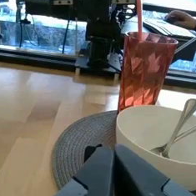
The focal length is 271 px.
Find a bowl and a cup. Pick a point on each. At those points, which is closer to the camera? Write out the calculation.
Bowl: at (177, 146), depth: about 42.3 cm
Cup: at (146, 68), depth: about 47.1 cm
Depths: 42.3 < 47.1
Closer: bowl
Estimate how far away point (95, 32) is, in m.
0.65
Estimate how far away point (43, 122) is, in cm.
47.5
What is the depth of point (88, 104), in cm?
56.4
